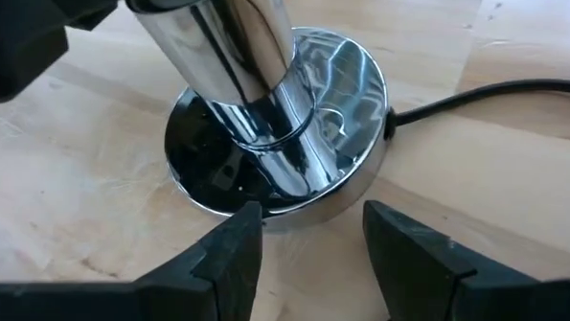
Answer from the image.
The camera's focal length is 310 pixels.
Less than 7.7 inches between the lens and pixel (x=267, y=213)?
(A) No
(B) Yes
B
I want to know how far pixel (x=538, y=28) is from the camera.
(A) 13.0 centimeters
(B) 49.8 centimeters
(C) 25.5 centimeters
A
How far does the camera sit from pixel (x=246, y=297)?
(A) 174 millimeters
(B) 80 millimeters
B
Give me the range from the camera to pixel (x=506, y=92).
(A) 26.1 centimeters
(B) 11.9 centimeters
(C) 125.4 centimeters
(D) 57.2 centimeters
B
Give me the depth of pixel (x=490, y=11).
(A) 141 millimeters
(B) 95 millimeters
A
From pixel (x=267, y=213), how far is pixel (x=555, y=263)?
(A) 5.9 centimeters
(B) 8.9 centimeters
B
